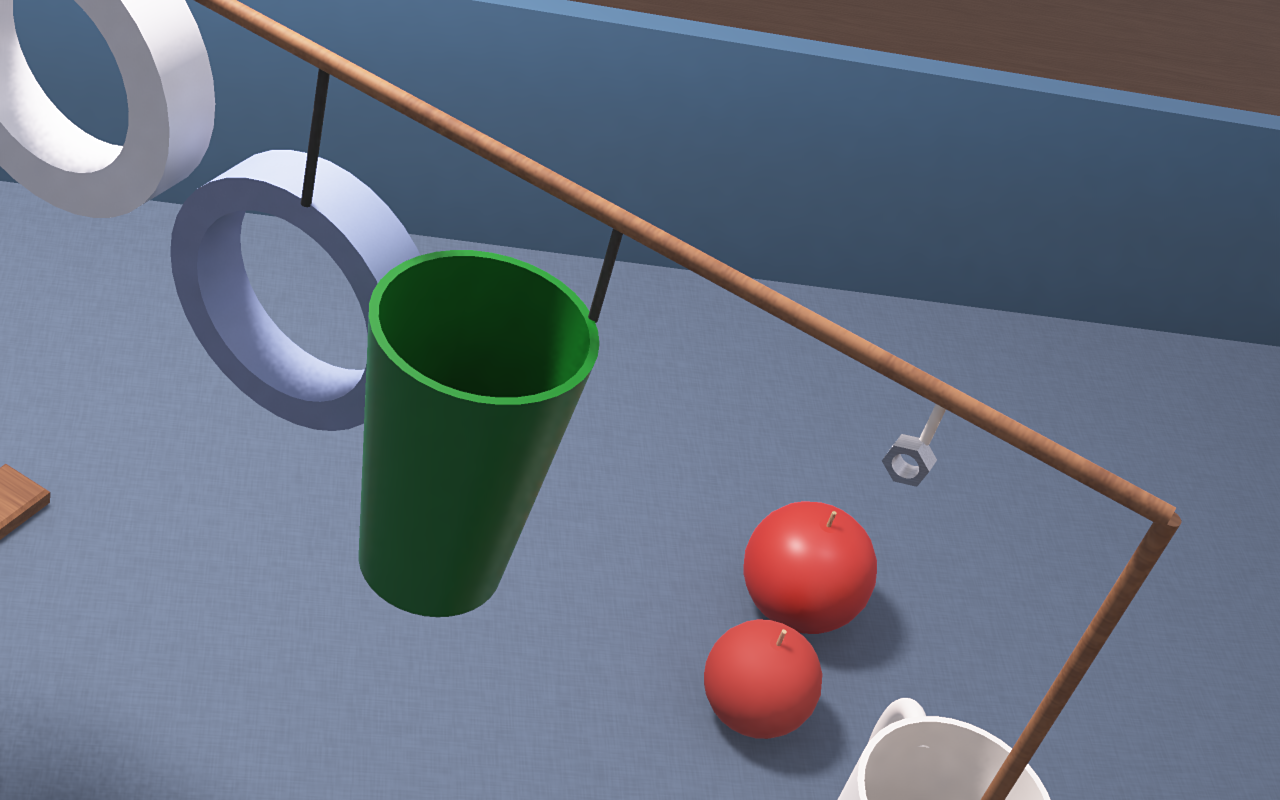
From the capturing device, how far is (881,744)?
2.594 feet

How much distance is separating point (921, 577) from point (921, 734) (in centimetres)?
23.3

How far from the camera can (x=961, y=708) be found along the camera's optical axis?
961 mm

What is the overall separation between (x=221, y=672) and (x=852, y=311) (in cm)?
52.3

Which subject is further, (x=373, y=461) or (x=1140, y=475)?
(x=1140, y=475)

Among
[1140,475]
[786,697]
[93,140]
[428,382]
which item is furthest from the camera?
[1140,475]

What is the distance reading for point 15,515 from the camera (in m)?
0.891

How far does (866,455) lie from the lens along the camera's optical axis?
3.596ft

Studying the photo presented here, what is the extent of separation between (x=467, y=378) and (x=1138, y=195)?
0.877m

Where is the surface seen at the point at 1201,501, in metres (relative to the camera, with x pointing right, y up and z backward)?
(0.362, -0.065, -1.141)

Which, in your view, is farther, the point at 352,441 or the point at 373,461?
the point at 352,441

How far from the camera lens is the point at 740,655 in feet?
2.899

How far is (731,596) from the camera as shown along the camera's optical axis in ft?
3.220

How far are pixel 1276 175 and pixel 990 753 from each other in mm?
709

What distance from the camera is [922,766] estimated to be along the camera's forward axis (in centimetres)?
82.0

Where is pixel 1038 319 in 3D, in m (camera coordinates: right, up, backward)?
(0.281, 0.057, -1.247)

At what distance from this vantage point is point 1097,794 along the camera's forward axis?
36.96 inches
